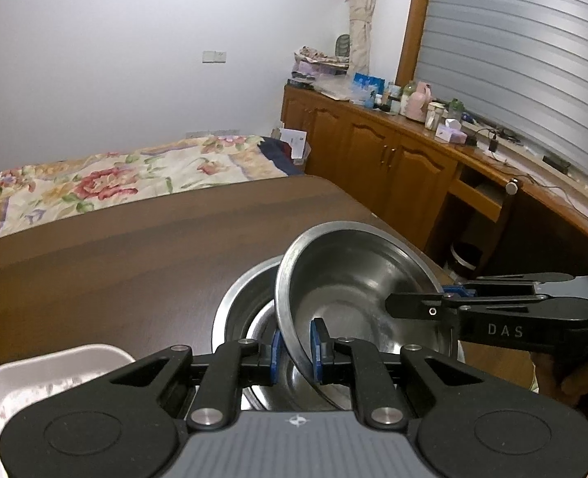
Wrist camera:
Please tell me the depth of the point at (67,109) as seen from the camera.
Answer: 144.0 centimeters.
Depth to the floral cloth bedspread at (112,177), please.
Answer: 103.1 centimeters.
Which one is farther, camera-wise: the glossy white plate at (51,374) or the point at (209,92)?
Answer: The point at (209,92).
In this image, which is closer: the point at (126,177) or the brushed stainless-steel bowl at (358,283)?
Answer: The brushed stainless-steel bowl at (358,283).
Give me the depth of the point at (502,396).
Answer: 5.5 centimeters.
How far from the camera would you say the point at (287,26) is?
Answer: 190.5 centimeters.
